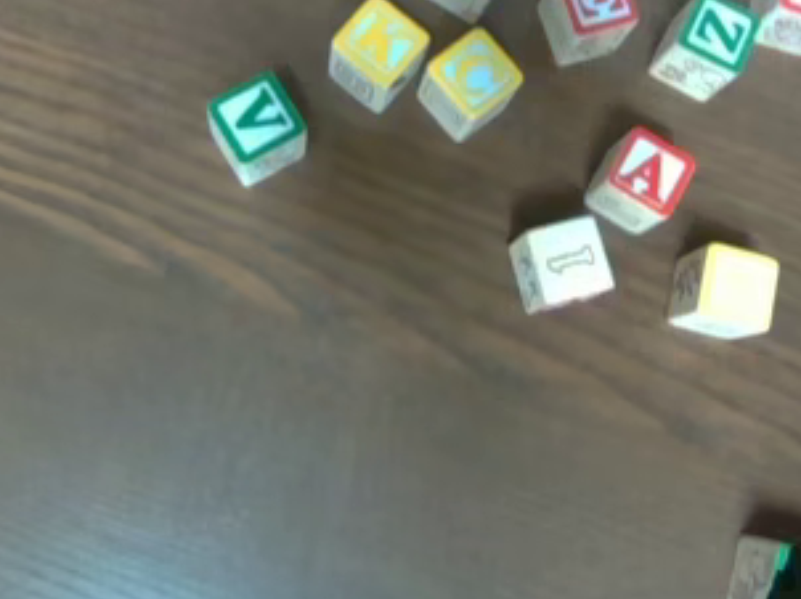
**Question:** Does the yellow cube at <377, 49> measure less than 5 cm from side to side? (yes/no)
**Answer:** Yes

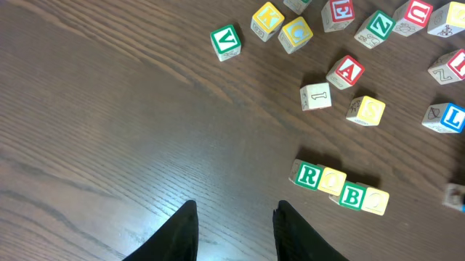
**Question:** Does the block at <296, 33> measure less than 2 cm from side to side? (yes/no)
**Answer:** No

